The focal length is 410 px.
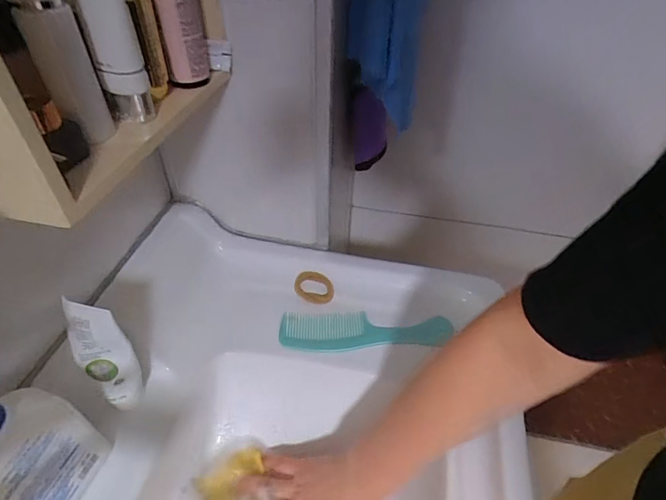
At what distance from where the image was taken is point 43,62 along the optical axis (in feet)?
0.869

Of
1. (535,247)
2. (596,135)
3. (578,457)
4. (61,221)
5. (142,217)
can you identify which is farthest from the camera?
(535,247)

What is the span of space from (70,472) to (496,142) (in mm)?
762

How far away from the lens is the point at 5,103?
198mm

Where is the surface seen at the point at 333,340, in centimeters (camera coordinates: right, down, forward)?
(0.0, 11.5, 51.9)

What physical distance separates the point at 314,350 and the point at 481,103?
484mm

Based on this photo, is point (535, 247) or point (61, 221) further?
point (535, 247)

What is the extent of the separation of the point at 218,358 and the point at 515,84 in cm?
62.3

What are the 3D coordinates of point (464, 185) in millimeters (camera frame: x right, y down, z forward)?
(252, -123, 785)

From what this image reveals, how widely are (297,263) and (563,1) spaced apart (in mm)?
547

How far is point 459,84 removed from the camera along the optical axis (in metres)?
0.623

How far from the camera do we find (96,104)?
0.970ft

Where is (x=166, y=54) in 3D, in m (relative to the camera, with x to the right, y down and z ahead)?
(-0.144, -0.170, 0.354)

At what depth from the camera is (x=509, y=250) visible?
0.847 metres

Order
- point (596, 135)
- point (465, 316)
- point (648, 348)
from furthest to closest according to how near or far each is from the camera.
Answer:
point (596, 135), point (465, 316), point (648, 348)

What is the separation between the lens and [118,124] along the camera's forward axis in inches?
12.85

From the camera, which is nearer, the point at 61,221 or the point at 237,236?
the point at 61,221

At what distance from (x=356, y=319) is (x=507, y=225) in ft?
1.499

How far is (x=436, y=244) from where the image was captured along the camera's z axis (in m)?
0.846

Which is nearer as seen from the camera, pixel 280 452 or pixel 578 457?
pixel 280 452

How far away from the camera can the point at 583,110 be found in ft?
2.407

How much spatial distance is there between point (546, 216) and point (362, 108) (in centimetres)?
49.8

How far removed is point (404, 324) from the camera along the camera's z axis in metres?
0.543
